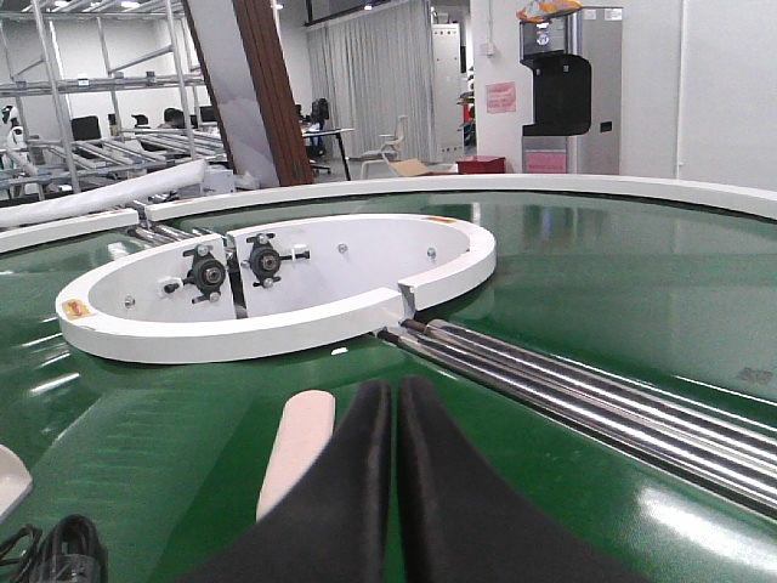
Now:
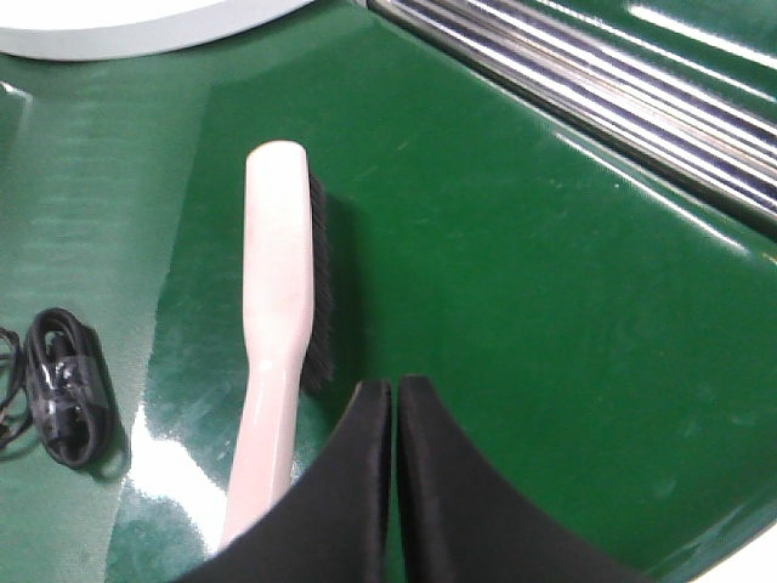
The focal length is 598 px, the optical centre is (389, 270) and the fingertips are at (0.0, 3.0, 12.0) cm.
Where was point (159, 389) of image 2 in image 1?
out of view
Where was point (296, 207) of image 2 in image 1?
[320, 430]
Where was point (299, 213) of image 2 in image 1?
[321, 434]
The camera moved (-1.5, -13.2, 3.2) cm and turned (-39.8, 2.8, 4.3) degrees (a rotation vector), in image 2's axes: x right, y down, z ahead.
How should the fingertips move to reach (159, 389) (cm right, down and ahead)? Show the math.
In image 1: out of view, so can't triangulate
Estimated depth ≈ 35.0 cm
Right of the camera = (x − centre x) × depth ÷ focal length = (159 − 389) × 35.0 ÷ 598 = -13.5 cm
Down from the camera = (y − centre y) × depth ÷ focal length = (389 − 270) × 35.0 ÷ 598 = 7.0 cm
From the fingertips = (right, down, depth) − fingertips = (-13.5, 7.0, 35.0) − (0.0, 3.0, 12.0) = (-13.5, 4.0, 23.0) cm
Between the fingers? no
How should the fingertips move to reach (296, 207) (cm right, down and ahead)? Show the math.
In image 1: (320, 430)
Lens distortion: small
Without the rotation = (320, 430) rotated by (39.8, -2.8, -4.3) degrees = (280, 0)
Shift in y = 0 − 207 = -207 px
Pixels from centre = 0 − 270 = -270 px
Depth = (focal length × move down − pixels from centre × move ahead) ÷ shift = (598 × (-13.2) − (-270) × 3.2) ÷ (-207) = (-7893.6 − (-864)) ÷ (-207) = -7029.6 ÷ (-207) = 34.0 cm
Right of the camera = (x − centre x) × depth ÷ focal length = (296 − 389) × 34.0 ÷ 598 = -5.3 cm
Down from the camera = (y − centre y) × depth ÷ focal length = (207 − 270) × 34.0 ÷ 598 = -3.6 cm
From the fingertips = (right, down, depth) − fingertips = (-5.3, -3.6, 34.0) − (0.0, 3.0, 12.0) = (-5.3, -6.6, 22.0) cm
Between the fingers? no
